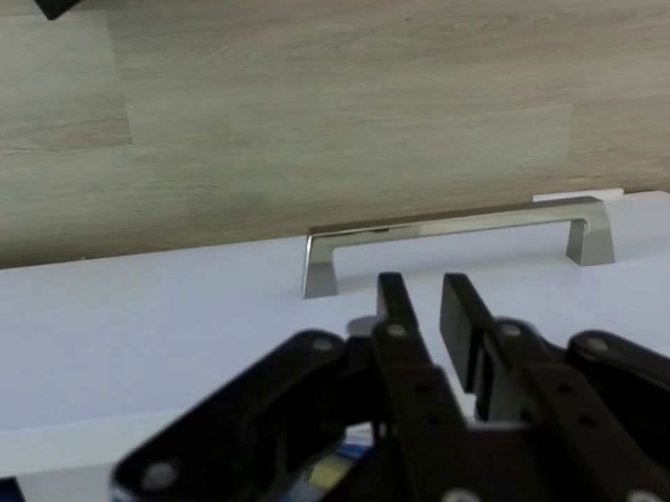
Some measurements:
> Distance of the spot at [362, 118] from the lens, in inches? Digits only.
39.1
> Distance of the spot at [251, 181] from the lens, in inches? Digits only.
40.0
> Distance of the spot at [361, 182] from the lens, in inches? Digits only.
40.9
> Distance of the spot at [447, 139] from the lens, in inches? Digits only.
40.3
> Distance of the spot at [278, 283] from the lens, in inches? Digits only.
10.1
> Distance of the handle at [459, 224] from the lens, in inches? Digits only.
9.7
